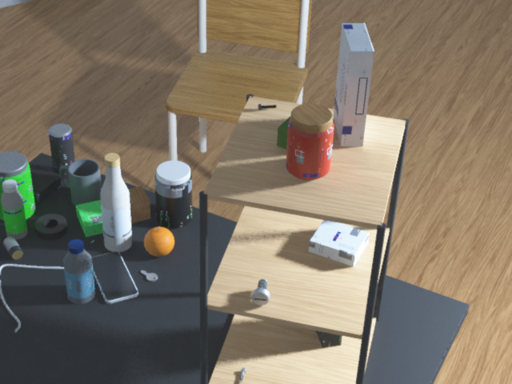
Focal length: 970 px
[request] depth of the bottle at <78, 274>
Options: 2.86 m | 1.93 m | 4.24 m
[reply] 1.93 m
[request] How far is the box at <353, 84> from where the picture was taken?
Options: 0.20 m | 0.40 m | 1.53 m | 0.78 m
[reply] 1.53 m
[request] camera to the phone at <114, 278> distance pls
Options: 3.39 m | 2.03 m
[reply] 2.03 m
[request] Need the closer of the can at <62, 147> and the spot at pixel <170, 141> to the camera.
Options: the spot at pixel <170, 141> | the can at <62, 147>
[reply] the can at <62, 147>
